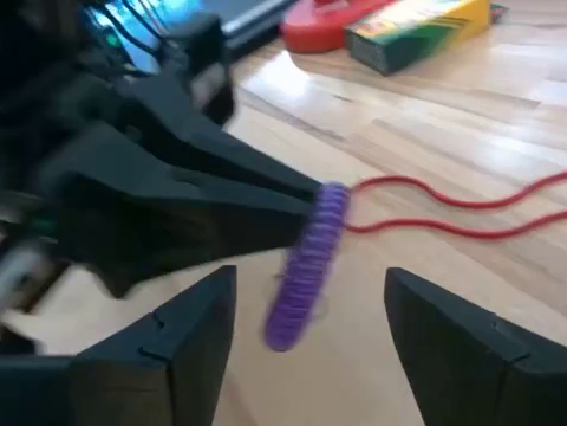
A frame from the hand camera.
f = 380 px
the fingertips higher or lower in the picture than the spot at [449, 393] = Higher.
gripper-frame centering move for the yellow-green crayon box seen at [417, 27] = Right 0.09 metres, up 0.09 metres.
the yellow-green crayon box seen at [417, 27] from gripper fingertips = 0.27 metres.
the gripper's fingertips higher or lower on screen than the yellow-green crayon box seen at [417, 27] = Lower.
